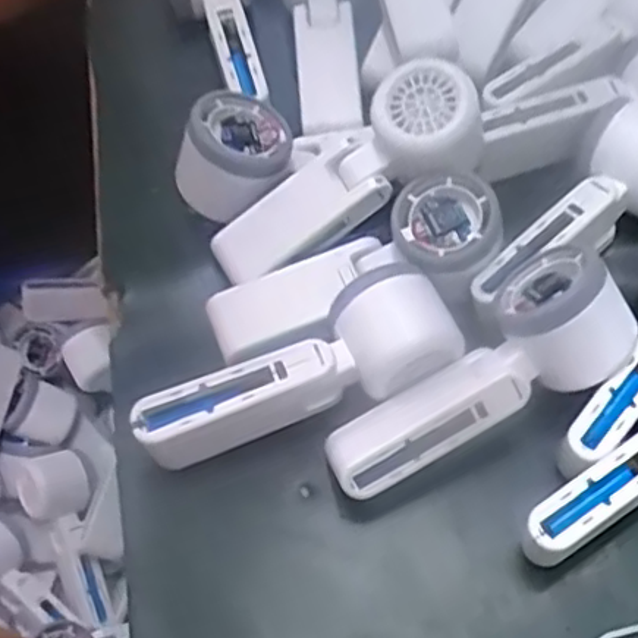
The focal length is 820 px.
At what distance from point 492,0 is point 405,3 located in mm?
57

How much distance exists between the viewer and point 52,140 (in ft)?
2.038

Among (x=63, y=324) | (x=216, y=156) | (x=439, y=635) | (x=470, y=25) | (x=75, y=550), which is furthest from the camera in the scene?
(x=63, y=324)

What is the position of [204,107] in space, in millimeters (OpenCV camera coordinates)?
(-60, -111, 463)

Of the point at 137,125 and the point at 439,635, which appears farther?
the point at 137,125

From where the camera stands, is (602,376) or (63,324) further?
(63,324)

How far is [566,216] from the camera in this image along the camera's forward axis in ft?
1.449

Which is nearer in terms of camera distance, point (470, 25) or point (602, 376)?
point (602, 376)

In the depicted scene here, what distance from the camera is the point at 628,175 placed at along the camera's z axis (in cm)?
45.6

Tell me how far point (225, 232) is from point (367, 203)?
0.081 metres

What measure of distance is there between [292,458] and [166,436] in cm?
6.4

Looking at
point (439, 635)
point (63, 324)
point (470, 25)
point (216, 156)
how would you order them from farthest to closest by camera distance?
point (63, 324) → point (470, 25) → point (216, 156) → point (439, 635)

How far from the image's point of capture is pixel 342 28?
21.32 inches

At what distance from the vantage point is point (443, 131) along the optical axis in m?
0.430

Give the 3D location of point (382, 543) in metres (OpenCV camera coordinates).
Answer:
(0.032, 0.113, 0.403)

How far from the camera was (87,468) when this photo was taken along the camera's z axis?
2.501ft

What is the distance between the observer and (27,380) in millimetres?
795

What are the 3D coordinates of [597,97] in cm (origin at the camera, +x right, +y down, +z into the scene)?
(16.6, -13.0, 48.8)

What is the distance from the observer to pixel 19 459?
757 mm

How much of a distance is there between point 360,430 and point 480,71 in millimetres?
255

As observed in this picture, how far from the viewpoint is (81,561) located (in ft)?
2.415

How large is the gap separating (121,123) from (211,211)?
0.468 ft

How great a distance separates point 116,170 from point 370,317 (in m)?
0.274
